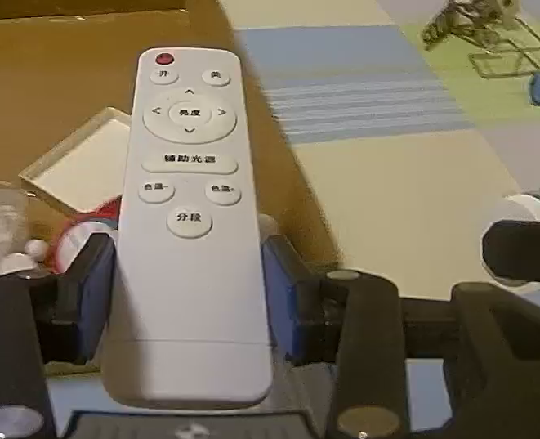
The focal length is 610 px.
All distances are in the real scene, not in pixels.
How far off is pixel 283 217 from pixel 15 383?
0.820 ft

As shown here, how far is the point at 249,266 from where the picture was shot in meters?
0.152

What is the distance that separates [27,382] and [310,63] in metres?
0.423

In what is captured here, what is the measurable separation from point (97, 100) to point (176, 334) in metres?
0.305

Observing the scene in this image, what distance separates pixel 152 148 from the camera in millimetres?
176

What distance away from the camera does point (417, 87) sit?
1.498ft

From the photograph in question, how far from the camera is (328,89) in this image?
444 millimetres

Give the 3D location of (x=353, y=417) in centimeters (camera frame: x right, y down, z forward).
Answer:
(1.0, 2.3, 6.9)

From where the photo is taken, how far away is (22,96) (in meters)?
0.395

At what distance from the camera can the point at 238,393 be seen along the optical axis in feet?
0.425

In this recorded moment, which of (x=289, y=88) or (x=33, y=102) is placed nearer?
(x=33, y=102)

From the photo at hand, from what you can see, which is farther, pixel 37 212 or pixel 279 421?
pixel 37 212

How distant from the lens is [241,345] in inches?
5.39

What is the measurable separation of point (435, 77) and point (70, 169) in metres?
0.292

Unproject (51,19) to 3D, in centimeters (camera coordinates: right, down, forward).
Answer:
(-18.0, -16.3, 46.4)

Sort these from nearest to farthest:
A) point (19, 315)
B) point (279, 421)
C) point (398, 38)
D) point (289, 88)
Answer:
1. point (279, 421)
2. point (19, 315)
3. point (289, 88)
4. point (398, 38)

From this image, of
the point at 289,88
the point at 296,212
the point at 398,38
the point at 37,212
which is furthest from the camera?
the point at 398,38

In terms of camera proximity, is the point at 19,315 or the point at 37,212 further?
the point at 37,212

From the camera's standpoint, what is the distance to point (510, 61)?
50.1 cm

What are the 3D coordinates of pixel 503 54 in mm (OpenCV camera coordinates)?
(213, -138, 508)

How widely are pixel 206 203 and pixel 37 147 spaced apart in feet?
0.792

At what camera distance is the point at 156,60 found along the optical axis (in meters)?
0.209

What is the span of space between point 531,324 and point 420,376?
20.8 cm
